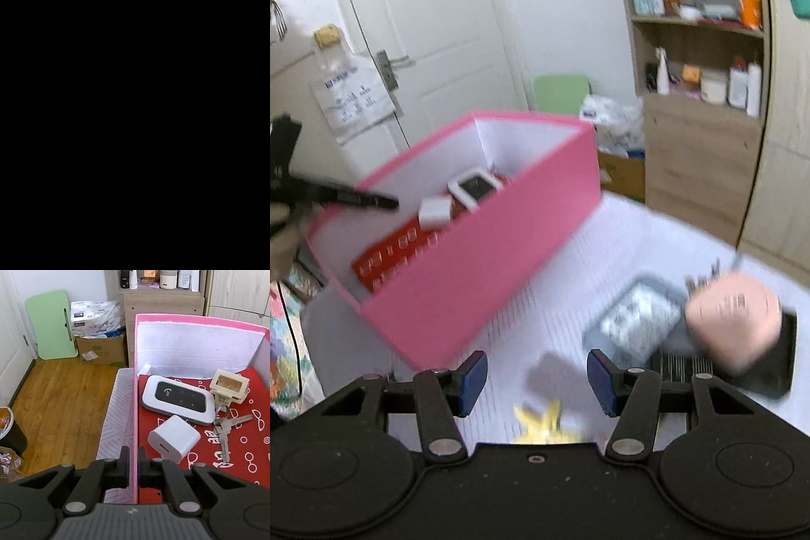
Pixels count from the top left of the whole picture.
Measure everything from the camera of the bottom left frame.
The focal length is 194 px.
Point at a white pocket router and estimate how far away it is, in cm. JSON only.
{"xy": [178, 401], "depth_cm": 24.0}
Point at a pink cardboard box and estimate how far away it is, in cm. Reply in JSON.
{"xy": [201, 319], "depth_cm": 22.8}
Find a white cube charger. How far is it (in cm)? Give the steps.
Position in the image: (174, 438)
Endpoints: (159, 425), (188, 452)
Span in pixels = sqrt((188 - 159)**2 + (452 - 425)**2) = 40 px
Actual span ~ 4.2 cm
Distance from the camera = focal length * actual span / span in pixels = 194 * 4.2 / 40 = 20.4 cm
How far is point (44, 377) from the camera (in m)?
1.42
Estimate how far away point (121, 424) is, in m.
0.24
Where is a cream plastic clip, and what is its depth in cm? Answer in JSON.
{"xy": [230, 385], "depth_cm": 24.3}
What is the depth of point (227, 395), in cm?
23.0
